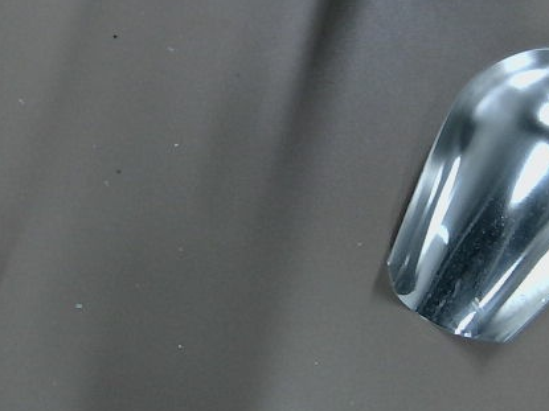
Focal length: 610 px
point (148,245) depth (from camera)	32.1 centimetres
metal scoop visible	1
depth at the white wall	no white wall in this image
